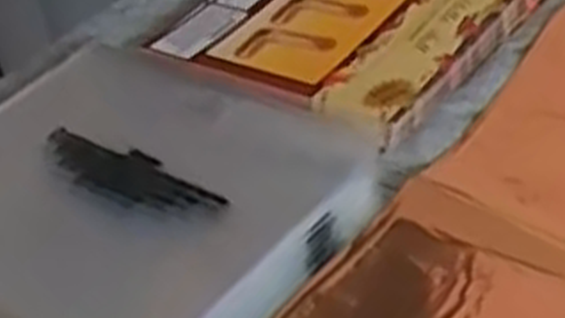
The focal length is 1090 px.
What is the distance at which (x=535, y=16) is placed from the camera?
0.623 meters

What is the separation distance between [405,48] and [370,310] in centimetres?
19.0

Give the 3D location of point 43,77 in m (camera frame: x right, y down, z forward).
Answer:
(-0.132, -0.045, 0.611)

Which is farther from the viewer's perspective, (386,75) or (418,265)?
(386,75)

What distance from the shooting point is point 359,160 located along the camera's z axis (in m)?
0.528

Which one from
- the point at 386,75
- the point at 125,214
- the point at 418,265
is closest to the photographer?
the point at 418,265

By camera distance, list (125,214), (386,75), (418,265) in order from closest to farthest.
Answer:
(418,265), (125,214), (386,75)

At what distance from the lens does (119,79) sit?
0.605 meters

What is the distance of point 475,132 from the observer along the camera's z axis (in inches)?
21.75

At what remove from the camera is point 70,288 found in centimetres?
50.5

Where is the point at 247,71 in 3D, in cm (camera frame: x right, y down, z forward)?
(-1.9, -4.8, 60.2)

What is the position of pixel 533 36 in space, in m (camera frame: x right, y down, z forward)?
(0.143, -0.069, 0.611)

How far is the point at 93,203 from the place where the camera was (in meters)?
0.532

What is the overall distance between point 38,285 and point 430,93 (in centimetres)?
21.8

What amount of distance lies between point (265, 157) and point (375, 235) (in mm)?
76

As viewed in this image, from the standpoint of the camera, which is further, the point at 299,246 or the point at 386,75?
the point at 386,75

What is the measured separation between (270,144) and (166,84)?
0.084 metres

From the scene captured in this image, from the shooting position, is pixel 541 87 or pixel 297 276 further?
pixel 541 87

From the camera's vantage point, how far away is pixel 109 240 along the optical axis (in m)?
0.517

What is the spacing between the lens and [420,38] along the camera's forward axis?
60.0 cm

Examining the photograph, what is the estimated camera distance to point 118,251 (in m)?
0.513

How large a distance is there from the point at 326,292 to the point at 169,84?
0.597 feet

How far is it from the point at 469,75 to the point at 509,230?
0.118m
